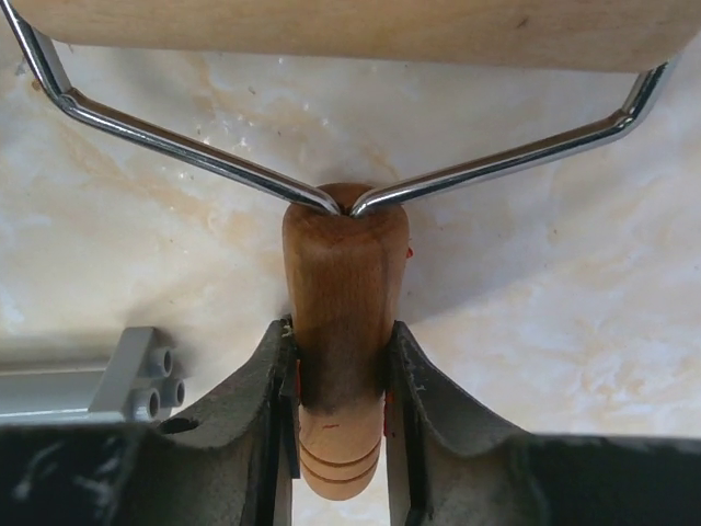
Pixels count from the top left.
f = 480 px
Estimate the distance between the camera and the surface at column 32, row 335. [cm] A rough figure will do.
Close to 15 centimetres.
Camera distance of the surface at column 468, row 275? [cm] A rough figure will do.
14 centimetres or so.
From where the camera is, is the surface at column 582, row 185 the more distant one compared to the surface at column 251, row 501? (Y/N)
Y
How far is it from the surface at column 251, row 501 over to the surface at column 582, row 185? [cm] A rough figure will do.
roughly 11 centimetres
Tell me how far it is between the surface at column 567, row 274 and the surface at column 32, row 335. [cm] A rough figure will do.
I'd say 17 centimetres.
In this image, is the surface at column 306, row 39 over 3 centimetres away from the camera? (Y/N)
Y
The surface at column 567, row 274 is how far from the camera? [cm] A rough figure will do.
Estimated at 14 centimetres.
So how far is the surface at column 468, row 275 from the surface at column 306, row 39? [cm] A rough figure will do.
approx 10 centimetres
